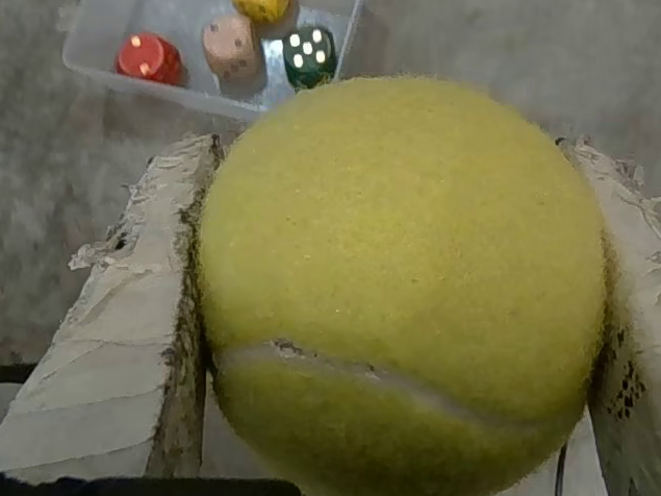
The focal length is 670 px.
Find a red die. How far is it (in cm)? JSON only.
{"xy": [149, 57], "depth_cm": 65.9}
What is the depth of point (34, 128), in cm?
71.3
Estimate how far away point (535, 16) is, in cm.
68.6
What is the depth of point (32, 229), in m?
0.691
